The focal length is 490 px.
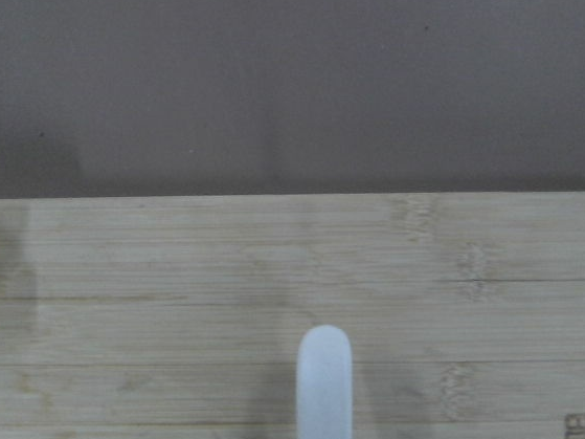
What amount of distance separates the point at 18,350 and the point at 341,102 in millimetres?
159

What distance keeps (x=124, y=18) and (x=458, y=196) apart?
0.15 metres

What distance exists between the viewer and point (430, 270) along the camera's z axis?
7.25 inches

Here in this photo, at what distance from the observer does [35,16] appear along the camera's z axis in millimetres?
201

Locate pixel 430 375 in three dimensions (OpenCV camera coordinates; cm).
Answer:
(5.2, 5.8, 18.3)

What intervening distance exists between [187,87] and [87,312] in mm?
98

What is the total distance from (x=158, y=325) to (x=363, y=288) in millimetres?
78

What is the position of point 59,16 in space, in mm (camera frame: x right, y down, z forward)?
(-97, -85, 201)

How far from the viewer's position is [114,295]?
184mm

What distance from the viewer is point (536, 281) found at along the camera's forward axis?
0.604 ft

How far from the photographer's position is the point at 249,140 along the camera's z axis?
20.1 centimetres

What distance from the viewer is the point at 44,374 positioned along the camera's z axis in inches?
7.19

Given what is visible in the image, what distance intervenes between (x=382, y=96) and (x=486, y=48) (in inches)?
1.88

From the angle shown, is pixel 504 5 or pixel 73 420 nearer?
pixel 73 420

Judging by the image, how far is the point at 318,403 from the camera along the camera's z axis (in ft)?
0.48

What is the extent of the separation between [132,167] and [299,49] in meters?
0.09

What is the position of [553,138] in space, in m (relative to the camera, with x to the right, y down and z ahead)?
(0.108, -0.033, 0.202)

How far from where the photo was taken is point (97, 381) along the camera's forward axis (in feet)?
0.60

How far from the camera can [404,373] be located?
183 mm

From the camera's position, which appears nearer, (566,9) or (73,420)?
(73,420)
